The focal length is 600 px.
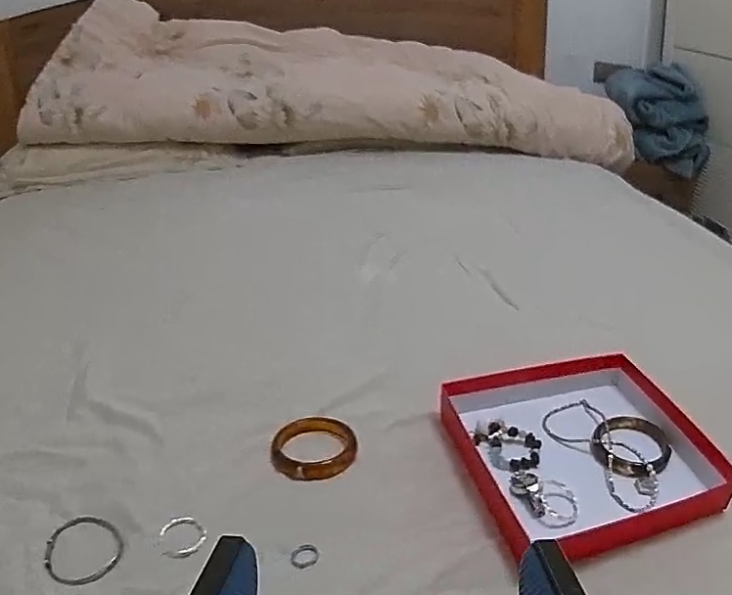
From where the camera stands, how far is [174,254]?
3.102ft

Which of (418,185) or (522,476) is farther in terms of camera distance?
(418,185)

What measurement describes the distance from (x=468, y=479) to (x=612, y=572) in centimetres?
14.8

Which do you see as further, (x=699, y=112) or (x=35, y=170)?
(x=699, y=112)

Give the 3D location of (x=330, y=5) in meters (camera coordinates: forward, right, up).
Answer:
(1.733, -0.116, 0.921)

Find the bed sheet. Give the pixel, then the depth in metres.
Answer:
(179, 337), 0.705 metres

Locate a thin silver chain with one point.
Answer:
(571, 420)

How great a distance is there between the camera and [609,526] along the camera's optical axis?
384 mm

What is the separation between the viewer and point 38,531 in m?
0.426

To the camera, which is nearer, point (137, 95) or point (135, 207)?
point (135, 207)

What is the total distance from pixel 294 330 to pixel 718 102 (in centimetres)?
173.0

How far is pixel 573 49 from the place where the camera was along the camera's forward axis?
1.950 metres

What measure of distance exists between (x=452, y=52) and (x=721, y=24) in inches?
35.98

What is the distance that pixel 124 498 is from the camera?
0.465 m

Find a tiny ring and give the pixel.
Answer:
(303, 557)

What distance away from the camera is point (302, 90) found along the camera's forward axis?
1.445m

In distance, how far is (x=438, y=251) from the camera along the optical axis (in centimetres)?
93.6

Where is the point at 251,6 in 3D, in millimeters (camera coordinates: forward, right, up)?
(1692, -350, 910)

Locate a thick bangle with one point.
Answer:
(313, 449)

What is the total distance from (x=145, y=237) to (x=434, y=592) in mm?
840

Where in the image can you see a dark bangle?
(631, 446)

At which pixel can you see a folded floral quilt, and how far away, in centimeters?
(316, 92), 144.6 centimeters

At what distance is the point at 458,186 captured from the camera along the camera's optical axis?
1.266 m
